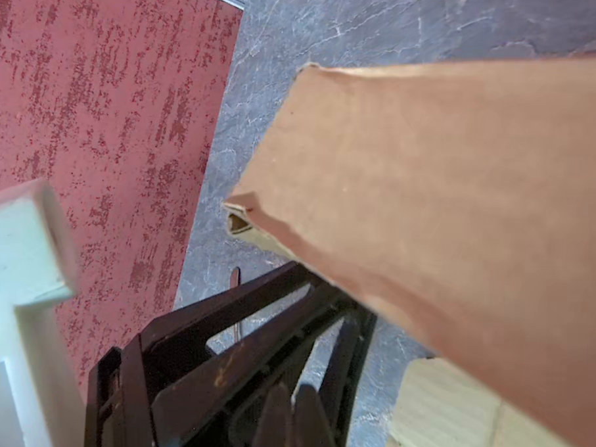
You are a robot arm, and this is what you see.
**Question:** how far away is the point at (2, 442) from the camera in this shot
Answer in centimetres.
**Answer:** 13.4 centimetres

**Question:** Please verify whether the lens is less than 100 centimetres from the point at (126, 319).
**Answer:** Yes

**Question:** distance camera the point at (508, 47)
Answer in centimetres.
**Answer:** 25.1 centimetres

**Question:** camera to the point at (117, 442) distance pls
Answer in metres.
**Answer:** 0.137 metres

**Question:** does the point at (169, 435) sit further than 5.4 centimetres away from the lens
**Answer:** Yes

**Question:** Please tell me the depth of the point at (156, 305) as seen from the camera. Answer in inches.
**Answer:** 26.8 inches

